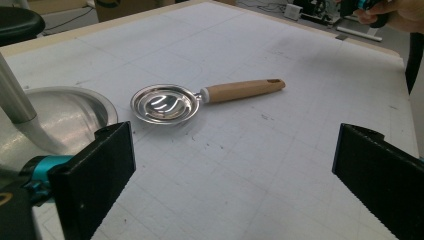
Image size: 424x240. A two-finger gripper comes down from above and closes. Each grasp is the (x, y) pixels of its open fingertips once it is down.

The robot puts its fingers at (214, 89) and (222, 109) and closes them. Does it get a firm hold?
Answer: Yes

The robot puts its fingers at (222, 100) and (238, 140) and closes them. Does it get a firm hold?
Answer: No

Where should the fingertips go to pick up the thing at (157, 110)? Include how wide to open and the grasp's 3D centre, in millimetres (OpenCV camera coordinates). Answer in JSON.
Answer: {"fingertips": [[219, 83], [233, 115]], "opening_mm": 67, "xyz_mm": [17, -28, 272]}

